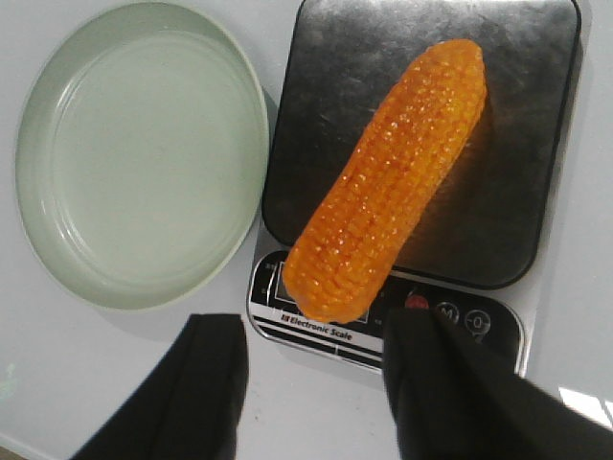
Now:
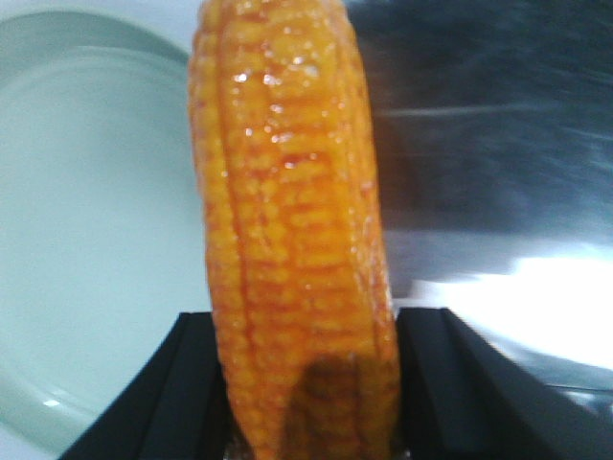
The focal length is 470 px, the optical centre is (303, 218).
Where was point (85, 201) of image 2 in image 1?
[134, 134]
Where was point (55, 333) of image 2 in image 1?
[93, 221]
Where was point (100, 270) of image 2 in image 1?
[132, 182]
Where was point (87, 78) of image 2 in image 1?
[154, 56]
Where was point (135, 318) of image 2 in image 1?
[146, 217]
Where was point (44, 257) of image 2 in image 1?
[100, 168]
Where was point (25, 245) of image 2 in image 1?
[91, 159]
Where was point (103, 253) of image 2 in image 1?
[137, 170]
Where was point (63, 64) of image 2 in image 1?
[142, 46]
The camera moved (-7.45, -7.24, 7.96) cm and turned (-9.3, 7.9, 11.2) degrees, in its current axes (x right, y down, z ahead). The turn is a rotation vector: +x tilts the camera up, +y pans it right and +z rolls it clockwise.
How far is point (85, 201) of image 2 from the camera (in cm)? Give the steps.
Match in image 1: (134, 134)
Lens distortion: small
With the camera's turn undone = (134, 134) rotated by (9.3, -7.9, -11.2) degrees = (25, 90)
Shift in y = 90 − 201 = -111 px
Pixels from centre = 90 − 218 = -128 px
Depth = (focal length × move down − pixels from centre × move ahead) ÷ shift = (470 × (-7.24) − (-128) × 7.96) ÷ (-111) = (-3402.8 − (-1018.88)) ÷ (-111) = -2383.92 ÷ (-111) = 21.5 cm
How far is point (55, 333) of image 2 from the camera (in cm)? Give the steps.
Match in image 1: (93, 221)
Lens distortion: small
With the camera's turn undone = (93, 221) rotated by (9.3, -7.9, -11.2) degrees = (6, 193)
Shift in y = 193 − 333 = -140 px
Pixels from centre = 193 − 218 = -25 px
Depth = (focal length × move down − pixels from centre × move ahead) ÷ shift = (470 × (-7.24) − (-25) × 7.96) ÷ (-140) = (-3402.8 − (-199)) ÷ (-140) = -3203.8 ÷ (-140) = 22.9 cm
